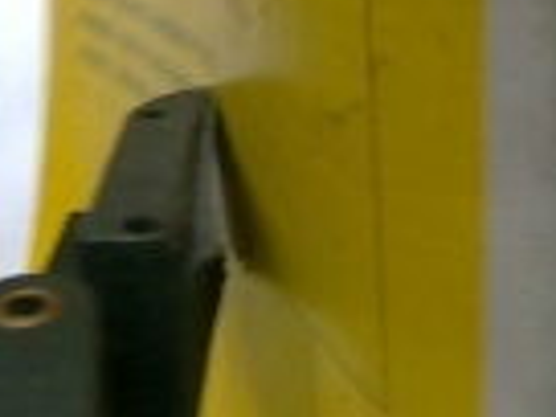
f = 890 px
Prompt: Depth of the spot at pixel <34, 18> from the viewer in centimeters?
Response: 32

Prompt: Range to the spot at pixel <202, 59> in centimeters?
Response: 10

Prompt: So how far away from us is the spot at pixel <398, 165> in this picture in centimeters?
Response: 6

Prompt: Which is more close to camera, the spot at pixel <427, 353> or the spot at pixel <251, 198>?
Response: spot at pixel <427, 353>

Prompt: Depth of the spot at pixel <541, 198> from the viewer in centimeters?
Response: 5

